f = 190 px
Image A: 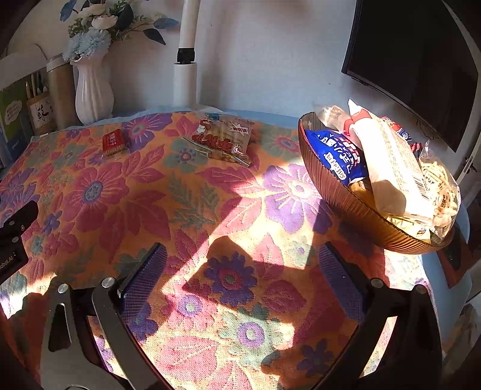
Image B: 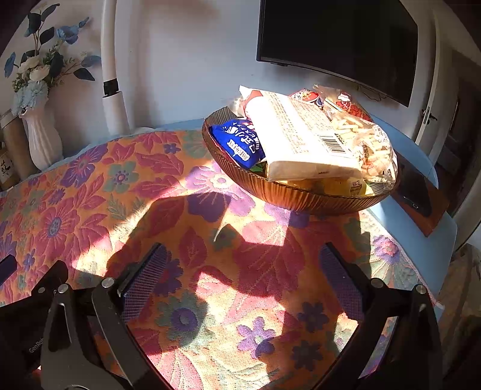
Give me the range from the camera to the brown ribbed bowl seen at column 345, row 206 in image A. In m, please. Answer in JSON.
{"value_m": 0.137}
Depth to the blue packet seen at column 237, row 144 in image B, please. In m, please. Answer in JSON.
{"value_m": 0.189}
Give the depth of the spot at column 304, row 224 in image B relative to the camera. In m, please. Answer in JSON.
{"value_m": 0.192}
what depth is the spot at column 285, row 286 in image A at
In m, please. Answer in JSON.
{"value_m": 0.134}
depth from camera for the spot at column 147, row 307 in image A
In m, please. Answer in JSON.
{"value_m": 0.105}
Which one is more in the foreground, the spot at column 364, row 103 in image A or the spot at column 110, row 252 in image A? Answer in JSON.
{"value": "spot at column 110, row 252 in image A"}
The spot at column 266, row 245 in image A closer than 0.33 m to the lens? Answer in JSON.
{"value": true}
